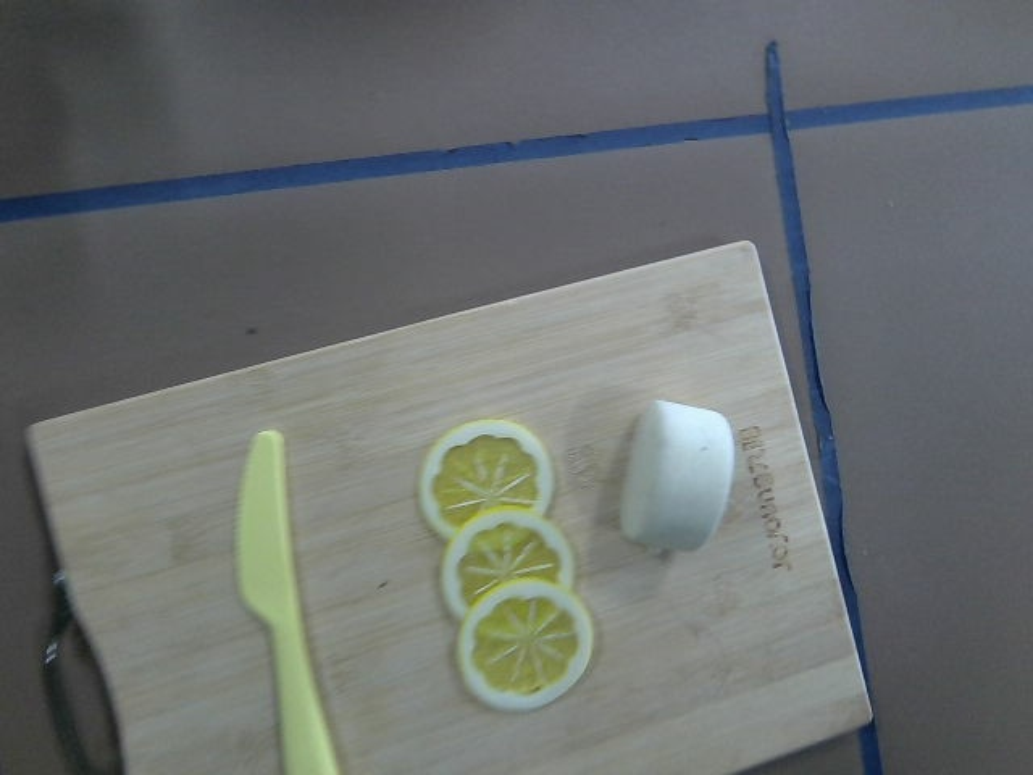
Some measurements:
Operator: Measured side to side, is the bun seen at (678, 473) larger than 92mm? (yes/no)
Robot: No.
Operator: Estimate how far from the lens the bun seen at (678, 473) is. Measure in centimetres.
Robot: 30.6
